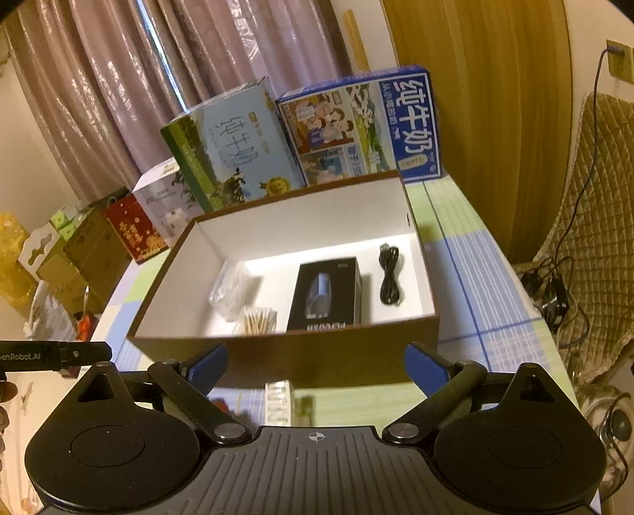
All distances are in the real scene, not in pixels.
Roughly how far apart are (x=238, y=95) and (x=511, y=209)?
2.510 ft

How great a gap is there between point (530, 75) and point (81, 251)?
1675 millimetres

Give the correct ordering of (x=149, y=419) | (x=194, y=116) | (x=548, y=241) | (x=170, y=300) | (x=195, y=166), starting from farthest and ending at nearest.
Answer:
(x=548, y=241) → (x=195, y=166) → (x=194, y=116) → (x=170, y=300) → (x=149, y=419)

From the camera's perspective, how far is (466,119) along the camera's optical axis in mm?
548

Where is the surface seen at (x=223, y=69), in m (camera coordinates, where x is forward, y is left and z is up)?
(1.103, 0.437, 0.964)

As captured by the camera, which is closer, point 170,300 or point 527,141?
point 170,300

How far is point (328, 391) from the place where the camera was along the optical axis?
0.32 m

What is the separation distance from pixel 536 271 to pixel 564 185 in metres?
0.36

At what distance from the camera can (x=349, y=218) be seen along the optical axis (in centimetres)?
44.4

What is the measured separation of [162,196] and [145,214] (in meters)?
0.09

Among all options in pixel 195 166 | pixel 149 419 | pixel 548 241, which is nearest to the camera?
pixel 149 419

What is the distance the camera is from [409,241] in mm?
437

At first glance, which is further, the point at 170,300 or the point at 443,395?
the point at 170,300

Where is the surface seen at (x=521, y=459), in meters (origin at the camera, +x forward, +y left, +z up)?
(0.040, -0.041, -0.037)

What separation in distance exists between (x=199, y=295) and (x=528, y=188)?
0.87m

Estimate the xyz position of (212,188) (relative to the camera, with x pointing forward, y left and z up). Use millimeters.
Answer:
(542, 204, 169)

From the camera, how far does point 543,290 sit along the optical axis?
591mm

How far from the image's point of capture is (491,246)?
39.0cm

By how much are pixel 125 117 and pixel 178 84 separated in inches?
14.59

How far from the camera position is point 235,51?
1040 millimetres

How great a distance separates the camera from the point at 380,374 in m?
0.28

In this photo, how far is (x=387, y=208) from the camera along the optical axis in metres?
0.42

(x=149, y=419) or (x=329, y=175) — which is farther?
(x=329, y=175)
